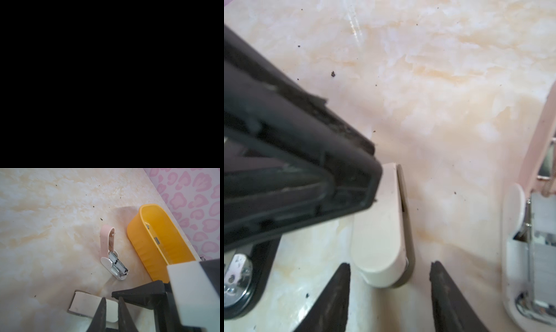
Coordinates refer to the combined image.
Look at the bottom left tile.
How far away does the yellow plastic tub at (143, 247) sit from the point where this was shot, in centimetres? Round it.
About 22 cm from the camera.
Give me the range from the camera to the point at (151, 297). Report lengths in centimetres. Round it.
Roughly 13 cm.
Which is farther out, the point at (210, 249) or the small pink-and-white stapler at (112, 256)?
The point at (210, 249) is farther.
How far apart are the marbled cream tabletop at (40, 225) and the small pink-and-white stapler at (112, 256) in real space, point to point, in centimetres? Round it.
They're about 13 cm apart.
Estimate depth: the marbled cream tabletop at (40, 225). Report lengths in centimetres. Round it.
Close to 15 cm.
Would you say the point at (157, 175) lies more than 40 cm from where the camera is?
yes
